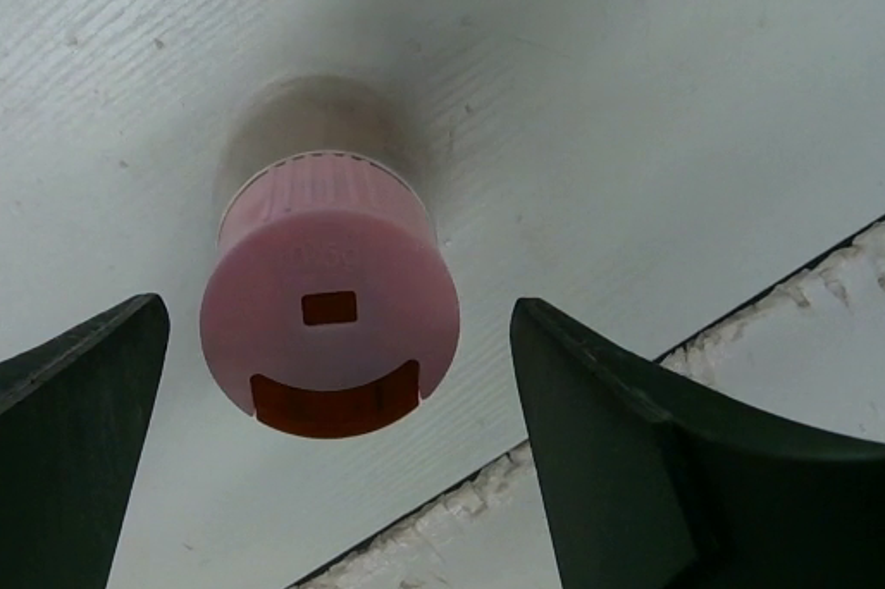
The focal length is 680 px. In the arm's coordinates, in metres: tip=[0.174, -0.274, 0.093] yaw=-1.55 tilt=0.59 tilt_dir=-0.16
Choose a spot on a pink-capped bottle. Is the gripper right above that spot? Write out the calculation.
Pink-capped bottle: pixel (329, 326)
Where the gripper would land: (339, 307)
Error right in the image ≈ -0.004 m
Error up in the image ≈ 0.011 m (measured parallel to the ground, though from here the point appears below the landing spot)
Image right, in the arm's axes = (cos(yaw), sin(yaw)) = (cos(-1.55), sin(-1.55)) = (0.021, -1.000)
Image up, in the arm's axes = (-sin(yaw), cos(yaw)) = (1.000, 0.021)
Move = error right · image right + error up · image up = -0.004 · (0.021, -1.000) + 0.011 · (1.000, 0.021) = (0.011, 0.004) m
New position = tip + move = (0.174, -0.274) + (0.011, 0.004) = (0.185, -0.270) m
Distance to move = √(0.011² + 0.004²) = 0.012 m
Lined up (within 0.02 m)? 0.012 < 0.02, so yes
